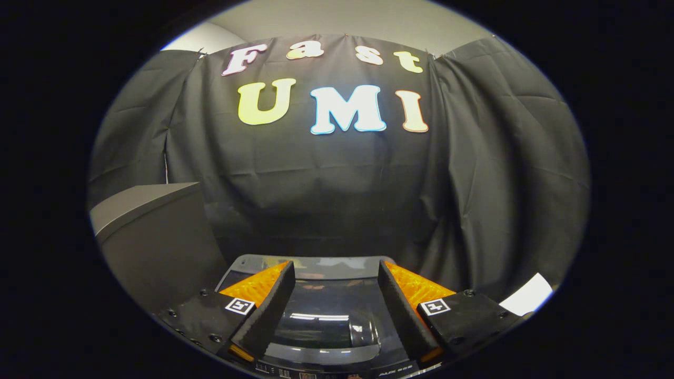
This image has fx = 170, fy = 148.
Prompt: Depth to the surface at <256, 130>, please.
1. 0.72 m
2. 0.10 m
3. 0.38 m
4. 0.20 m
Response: 1

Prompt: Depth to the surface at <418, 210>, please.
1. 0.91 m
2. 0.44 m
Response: 1

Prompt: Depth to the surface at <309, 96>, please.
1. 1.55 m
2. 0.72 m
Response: 2

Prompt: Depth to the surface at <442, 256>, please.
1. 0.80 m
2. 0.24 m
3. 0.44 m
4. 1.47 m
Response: 1

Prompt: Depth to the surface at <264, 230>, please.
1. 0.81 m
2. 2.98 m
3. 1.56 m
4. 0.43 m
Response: 1

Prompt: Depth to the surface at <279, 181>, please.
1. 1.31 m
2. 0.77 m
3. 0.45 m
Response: 2

